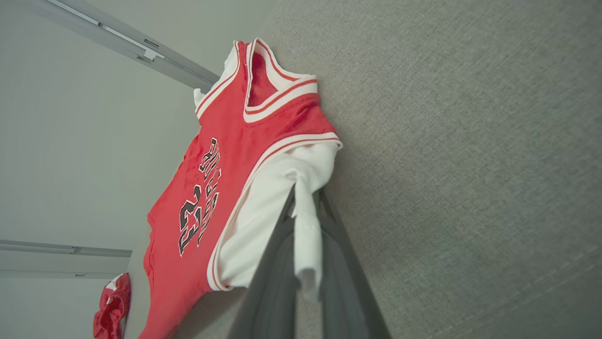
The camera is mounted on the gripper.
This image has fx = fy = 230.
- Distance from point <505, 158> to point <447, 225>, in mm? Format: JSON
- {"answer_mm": 45}
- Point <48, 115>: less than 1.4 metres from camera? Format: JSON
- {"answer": true}
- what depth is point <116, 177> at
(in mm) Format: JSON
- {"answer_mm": 846}
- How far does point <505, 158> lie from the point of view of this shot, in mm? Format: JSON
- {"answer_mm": 113}
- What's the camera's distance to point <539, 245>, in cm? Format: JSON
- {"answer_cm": 10.0}
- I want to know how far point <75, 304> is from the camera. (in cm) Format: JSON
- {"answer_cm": 89.7}
